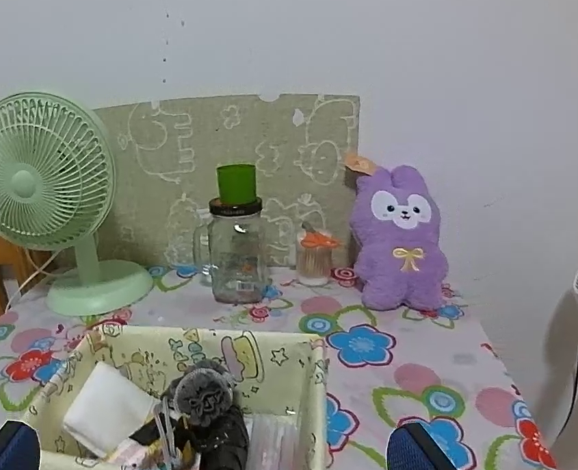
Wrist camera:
(1) How much extra depth does point x=442, y=153 have over point x=73, y=155 (mm)? Number only.
Solution: 218
(2) How much extra depth does point x=417, y=21 have over point x=505, y=461 (mm)? Number only.
Solution: 283
(3) How much extra depth does point x=427, y=216 have over point x=161, y=374 (mm)? Number only.
Solution: 256
(4) Find the distance between point x=117, y=243 and the camera. I need it in mm. Number only.
Solution: 704
(5) Length of the straight line joining point x=505, y=461 and point x=117, y=243 (mm)? Number only.
Solution: 670
(6) Point x=417, y=21 from point x=442, y=153, distance (mm)? Number only.
Solution: 215
